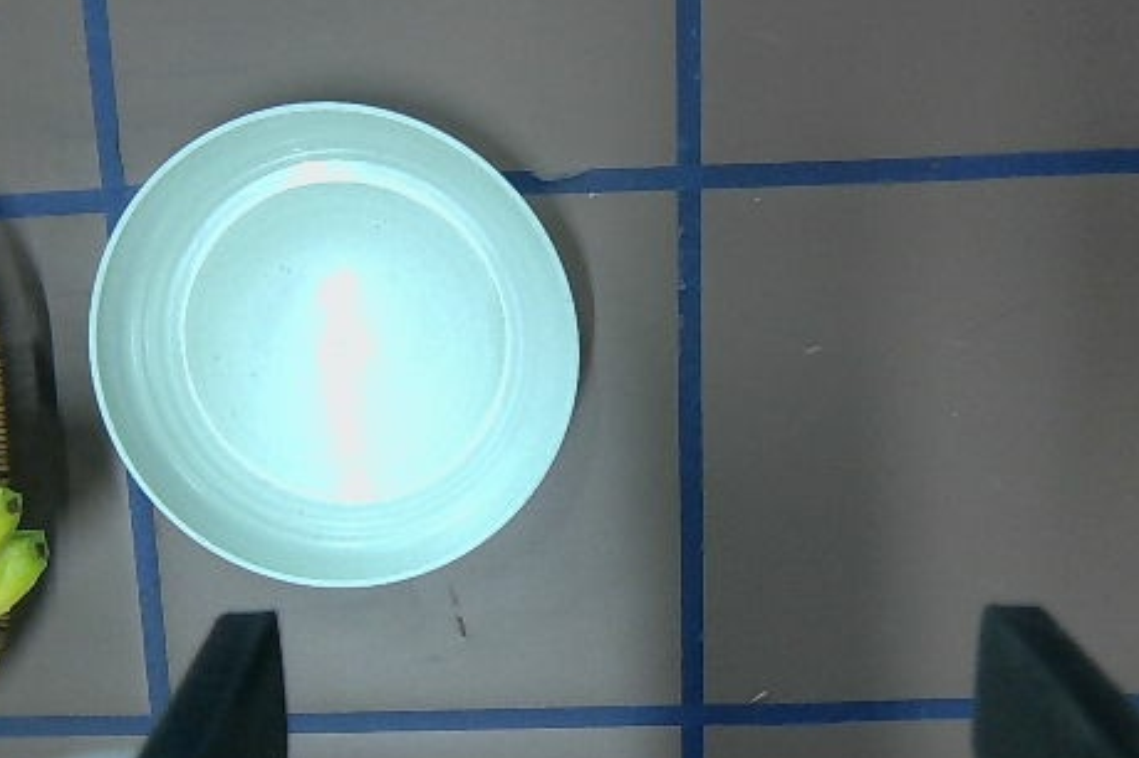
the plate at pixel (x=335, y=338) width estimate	19.7 centimetres
